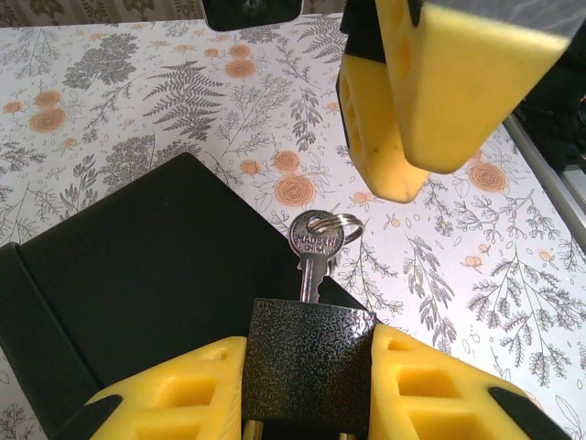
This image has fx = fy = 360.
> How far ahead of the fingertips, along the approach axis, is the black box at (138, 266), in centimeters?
3.1 centimeters.
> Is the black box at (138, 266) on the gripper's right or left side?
Left.
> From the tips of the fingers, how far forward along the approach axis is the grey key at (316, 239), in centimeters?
1.9 centimeters.
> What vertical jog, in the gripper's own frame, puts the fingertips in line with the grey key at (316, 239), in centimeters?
Up by 2.3 centimeters.
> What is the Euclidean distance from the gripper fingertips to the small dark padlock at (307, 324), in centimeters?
1.1 centimeters.
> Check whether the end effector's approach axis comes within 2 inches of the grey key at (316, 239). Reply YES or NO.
YES.
